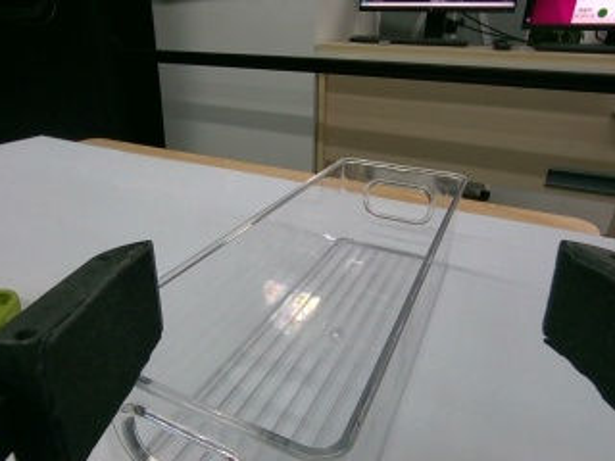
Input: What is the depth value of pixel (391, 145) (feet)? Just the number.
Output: 4.9
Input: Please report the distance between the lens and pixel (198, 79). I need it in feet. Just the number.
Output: 5.6
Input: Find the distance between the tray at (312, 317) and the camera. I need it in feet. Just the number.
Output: 0.9
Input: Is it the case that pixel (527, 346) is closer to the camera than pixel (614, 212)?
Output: Yep.
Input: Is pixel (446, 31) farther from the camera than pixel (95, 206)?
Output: Yep.
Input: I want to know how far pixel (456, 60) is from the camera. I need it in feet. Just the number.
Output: 4.1
